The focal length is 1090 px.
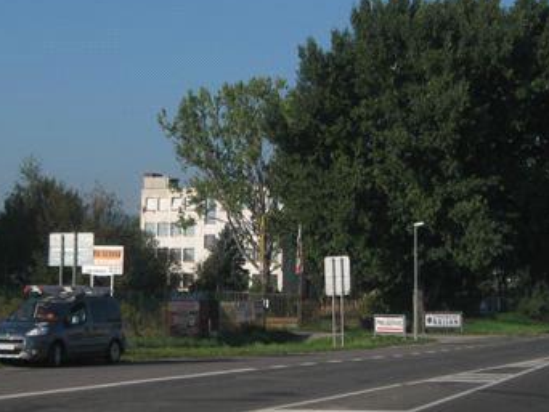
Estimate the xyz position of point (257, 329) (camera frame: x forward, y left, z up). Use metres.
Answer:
(50.29, 0.79, -5.70)

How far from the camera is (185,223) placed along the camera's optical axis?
79.4 meters

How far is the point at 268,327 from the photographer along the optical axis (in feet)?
191

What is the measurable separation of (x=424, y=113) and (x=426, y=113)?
0.27ft

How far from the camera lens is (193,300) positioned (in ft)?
145

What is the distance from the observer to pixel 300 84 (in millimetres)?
63691

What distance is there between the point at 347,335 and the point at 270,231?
18094 mm

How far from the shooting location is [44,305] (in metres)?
29.3

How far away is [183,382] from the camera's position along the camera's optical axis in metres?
23.7

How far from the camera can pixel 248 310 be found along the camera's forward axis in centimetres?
5085

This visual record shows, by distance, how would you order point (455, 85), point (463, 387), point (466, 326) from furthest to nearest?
point (466, 326), point (455, 85), point (463, 387)

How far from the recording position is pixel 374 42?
61293 mm

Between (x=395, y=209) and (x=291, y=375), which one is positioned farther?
(x=395, y=209)

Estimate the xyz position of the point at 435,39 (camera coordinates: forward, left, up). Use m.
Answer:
(60.24, -8.59, 8.94)

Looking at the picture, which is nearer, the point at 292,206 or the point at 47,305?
the point at 47,305

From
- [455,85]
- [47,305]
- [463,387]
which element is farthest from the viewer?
[455,85]

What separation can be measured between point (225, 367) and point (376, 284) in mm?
36171

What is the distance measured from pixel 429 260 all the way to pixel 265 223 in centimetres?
1715

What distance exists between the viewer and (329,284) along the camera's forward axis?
167ft

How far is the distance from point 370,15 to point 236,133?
1845cm

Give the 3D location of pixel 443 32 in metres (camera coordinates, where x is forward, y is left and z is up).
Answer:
(59.84, -8.95, 9.21)

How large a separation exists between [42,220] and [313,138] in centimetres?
2423
